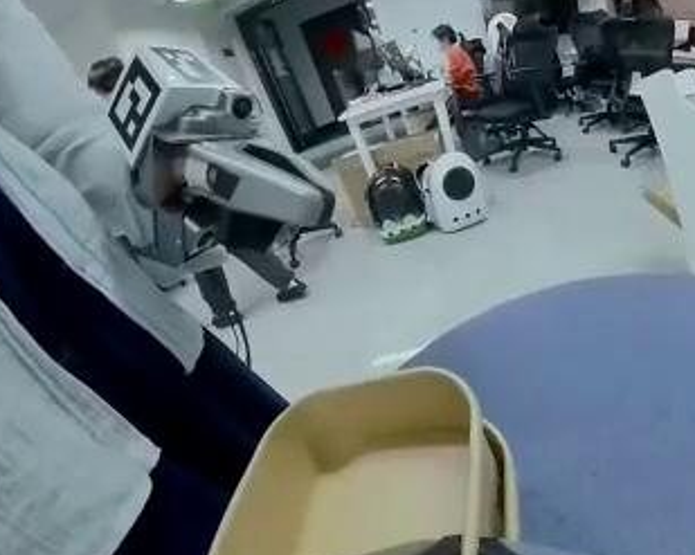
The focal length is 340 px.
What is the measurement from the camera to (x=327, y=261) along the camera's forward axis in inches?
90.95

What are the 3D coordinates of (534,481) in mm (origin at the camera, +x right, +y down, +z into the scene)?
(99, 113, 146)

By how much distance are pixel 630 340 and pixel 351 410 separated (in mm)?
208

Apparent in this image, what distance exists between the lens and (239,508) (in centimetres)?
14.3

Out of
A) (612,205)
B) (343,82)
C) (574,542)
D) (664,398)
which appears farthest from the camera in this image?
(343,82)

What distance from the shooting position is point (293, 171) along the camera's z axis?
0.29m

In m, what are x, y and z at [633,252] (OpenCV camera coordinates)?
(1.216, -0.188, 1.185)

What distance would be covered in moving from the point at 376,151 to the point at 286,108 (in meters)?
3.50

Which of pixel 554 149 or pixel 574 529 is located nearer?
pixel 574 529

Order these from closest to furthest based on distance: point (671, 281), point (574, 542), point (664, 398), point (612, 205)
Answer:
point (574, 542), point (664, 398), point (671, 281), point (612, 205)

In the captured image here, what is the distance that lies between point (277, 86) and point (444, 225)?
4.03 m

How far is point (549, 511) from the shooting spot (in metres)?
0.13

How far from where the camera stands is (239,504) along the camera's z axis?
14.4 cm

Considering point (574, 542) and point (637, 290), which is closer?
point (574, 542)

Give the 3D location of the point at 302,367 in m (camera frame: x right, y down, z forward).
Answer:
(-0.212, 0.391, 1.547)

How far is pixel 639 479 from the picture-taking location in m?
0.11

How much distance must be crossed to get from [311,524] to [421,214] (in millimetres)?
1938

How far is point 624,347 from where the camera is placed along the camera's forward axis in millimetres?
188

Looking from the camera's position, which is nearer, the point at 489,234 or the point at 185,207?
the point at 185,207

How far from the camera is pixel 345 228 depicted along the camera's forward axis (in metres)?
2.65

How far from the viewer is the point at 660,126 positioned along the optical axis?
0.77 m

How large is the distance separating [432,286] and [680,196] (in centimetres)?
108.0

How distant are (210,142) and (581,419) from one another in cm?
32.2
